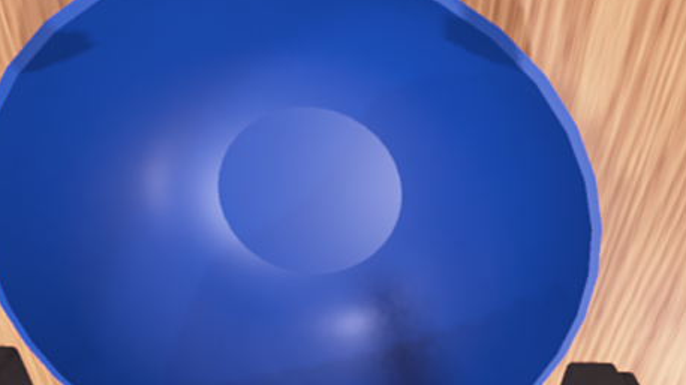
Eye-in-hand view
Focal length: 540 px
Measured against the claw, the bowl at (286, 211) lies left.
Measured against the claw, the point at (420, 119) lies right.
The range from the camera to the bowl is 239 mm.
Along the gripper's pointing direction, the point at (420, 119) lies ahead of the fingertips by 132 mm.
